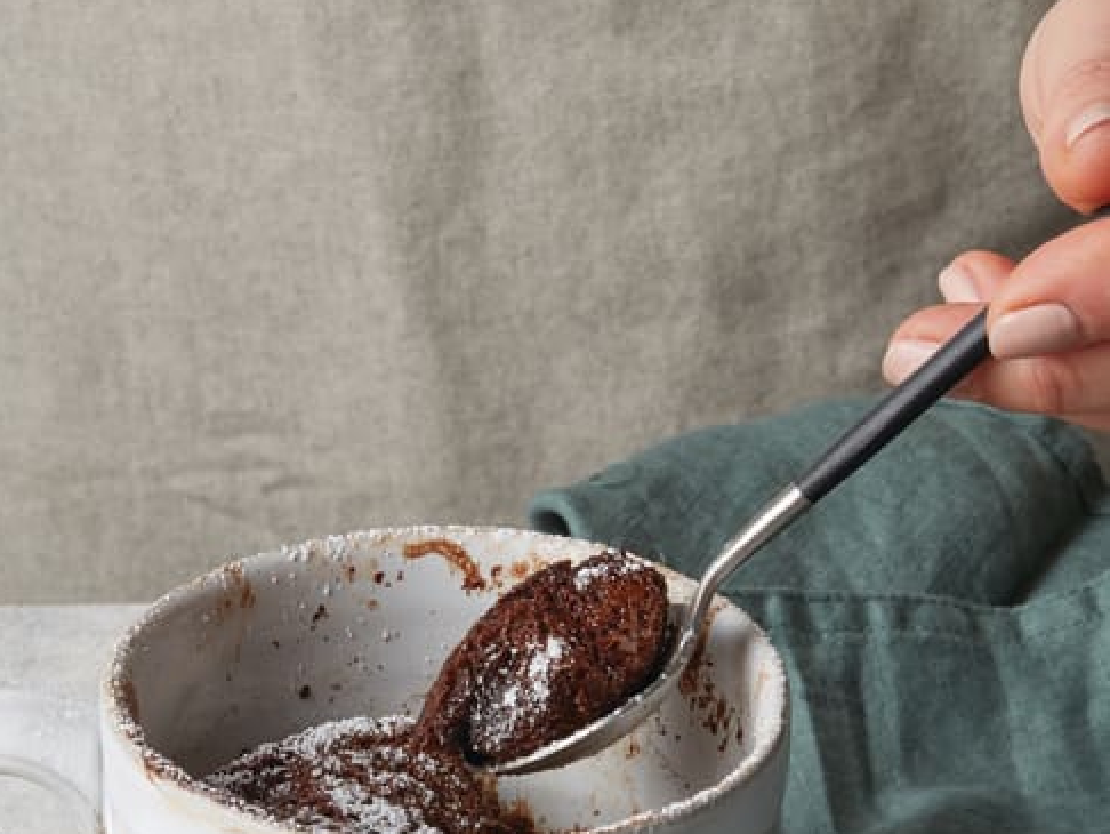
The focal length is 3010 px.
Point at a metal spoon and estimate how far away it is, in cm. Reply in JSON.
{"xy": [761, 533], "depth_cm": 52.2}
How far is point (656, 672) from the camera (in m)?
0.507
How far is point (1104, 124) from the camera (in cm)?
51.8
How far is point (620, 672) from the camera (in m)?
0.507
